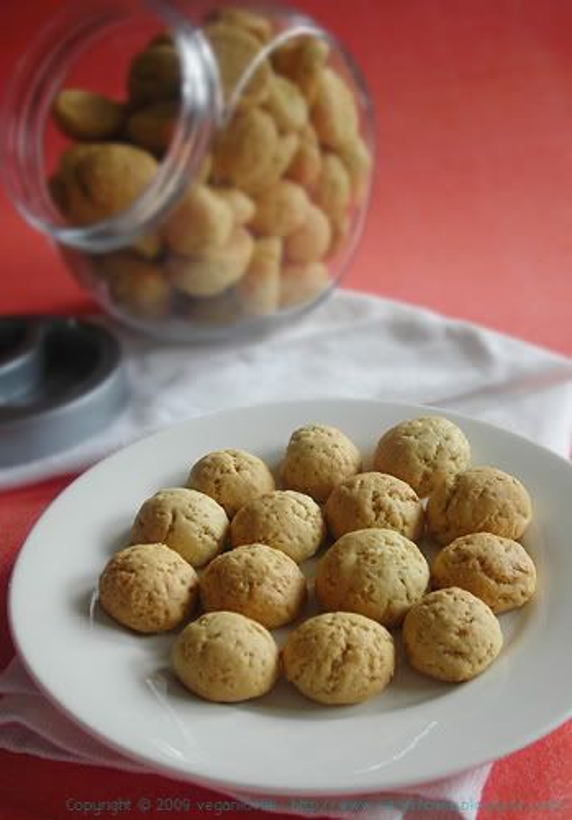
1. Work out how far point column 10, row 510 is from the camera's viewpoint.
It's 76.3 centimeters away.
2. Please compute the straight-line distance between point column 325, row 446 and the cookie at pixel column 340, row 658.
The distance is about 12.6 centimeters.
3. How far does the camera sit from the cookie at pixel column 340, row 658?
I'd say 57.2 centimeters.
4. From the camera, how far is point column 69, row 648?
Point column 69, row 648 sits about 59.1 centimeters away.
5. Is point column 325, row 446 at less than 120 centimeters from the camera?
Yes.
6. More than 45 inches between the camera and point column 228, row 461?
No.
